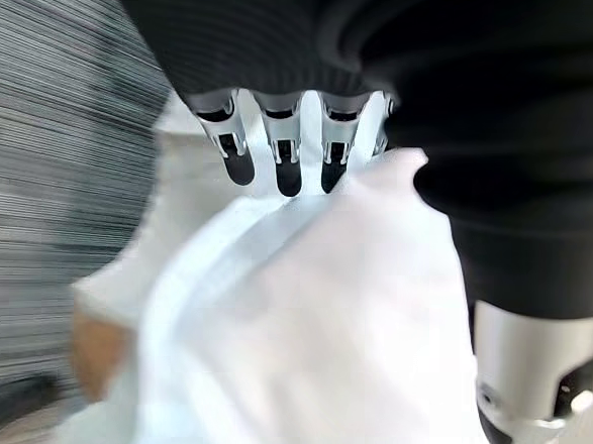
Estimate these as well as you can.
The distance from the camera to the point at (x=47, y=22) is 51.5 cm.
The 3D distance between the point at (x=584, y=377) and the point at (x=69, y=321) comes to 68.1 cm.
Measured from the camera, the point at (x=69, y=321) is 55.0 cm away.
By my estimate, the point at (x=154, y=294) is 19.3 cm from the camera.
The difference in camera distance, the point at (x=275, y=227) minus the point at (x=584, y=377), is 16.0 cm.
The point at (x=8, y=68) lies at roughly 48.7 cm from the camera.
From the lens, the point at (x=284, y=106) is about 12.6 cm away.
